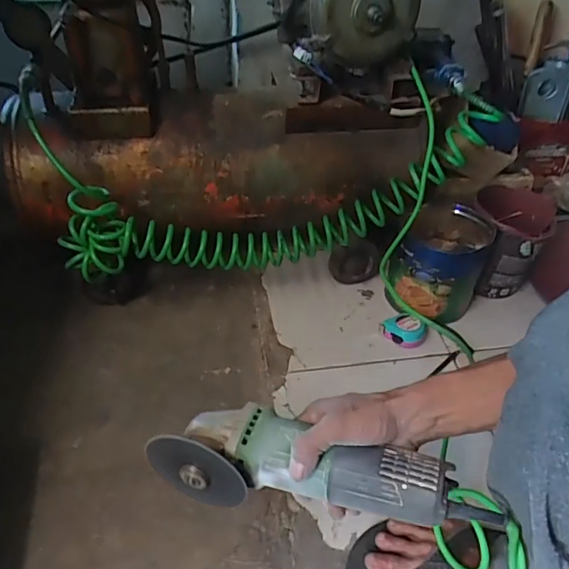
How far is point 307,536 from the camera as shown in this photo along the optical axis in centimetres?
58.7

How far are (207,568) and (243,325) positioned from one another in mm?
376

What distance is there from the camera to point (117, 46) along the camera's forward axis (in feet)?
2.128

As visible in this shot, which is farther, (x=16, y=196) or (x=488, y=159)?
(x=488, y=159)

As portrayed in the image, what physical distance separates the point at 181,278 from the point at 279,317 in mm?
221

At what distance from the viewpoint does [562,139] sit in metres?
1.019

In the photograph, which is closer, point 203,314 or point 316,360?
point 316,360

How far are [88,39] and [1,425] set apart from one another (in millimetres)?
522

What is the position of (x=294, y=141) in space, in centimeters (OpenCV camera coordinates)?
(1.4, -21.0, 72.5)

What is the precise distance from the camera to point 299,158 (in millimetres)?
732

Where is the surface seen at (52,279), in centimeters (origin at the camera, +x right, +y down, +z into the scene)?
(-45.1, -1.1, 96.1)

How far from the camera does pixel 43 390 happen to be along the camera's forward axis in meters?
0.712

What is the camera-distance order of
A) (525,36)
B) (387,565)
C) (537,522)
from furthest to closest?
(525,36), (387,565), (537,522)

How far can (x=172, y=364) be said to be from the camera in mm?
779

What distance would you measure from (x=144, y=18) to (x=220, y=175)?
0.872 ft

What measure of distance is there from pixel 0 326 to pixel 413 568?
2.198 ft

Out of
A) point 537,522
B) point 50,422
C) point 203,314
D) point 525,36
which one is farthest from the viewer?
point 525,36

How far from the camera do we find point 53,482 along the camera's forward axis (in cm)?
62.2

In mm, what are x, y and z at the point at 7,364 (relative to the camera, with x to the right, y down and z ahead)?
(-406, 117, 722)

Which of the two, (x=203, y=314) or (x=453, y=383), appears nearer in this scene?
(x=453, y=383)

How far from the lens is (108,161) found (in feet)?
2.324

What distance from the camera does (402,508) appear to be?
41.3cm

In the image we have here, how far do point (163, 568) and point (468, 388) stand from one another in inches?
15.50
